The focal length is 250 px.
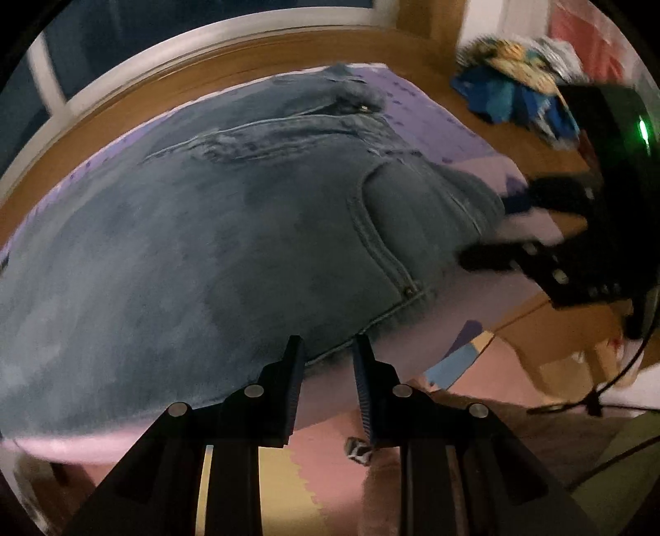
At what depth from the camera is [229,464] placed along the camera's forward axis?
48 mm

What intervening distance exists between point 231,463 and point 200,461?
0.75 inches

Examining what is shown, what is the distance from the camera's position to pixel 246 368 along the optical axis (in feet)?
0.471

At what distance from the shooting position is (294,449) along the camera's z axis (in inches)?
31.06

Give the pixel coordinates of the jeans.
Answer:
[214,255]

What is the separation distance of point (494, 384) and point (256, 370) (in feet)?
3.516

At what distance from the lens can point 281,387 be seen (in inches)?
3.30

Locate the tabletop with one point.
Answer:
[136,103]

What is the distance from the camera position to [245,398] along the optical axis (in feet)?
0.245

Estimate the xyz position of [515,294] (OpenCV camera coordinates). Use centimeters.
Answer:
(16.1, 1.5, 17.8)

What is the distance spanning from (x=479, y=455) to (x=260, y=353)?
0.425 ft

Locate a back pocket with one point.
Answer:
(396, 214)

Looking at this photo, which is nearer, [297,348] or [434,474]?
[434,474]

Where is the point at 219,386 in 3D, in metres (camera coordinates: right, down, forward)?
(-0.069, 0.068, 0.138)

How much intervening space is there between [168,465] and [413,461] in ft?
0.214

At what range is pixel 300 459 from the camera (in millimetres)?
778

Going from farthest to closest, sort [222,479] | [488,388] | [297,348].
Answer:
[488,388]
[297,348]
[222,479]

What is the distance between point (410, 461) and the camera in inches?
1.96

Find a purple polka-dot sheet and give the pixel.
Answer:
(449, 123)

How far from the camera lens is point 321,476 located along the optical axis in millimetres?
751

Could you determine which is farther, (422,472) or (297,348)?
(297,348)
